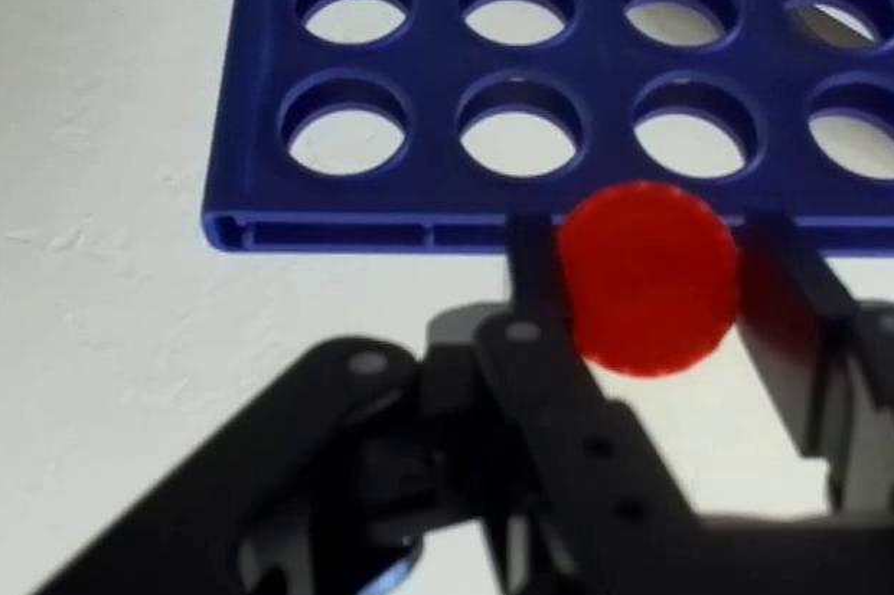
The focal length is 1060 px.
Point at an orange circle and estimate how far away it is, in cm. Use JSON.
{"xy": [648, 280], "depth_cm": 16.2}
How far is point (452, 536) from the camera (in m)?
0.324
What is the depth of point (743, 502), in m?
0.416
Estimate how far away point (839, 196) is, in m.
0.199
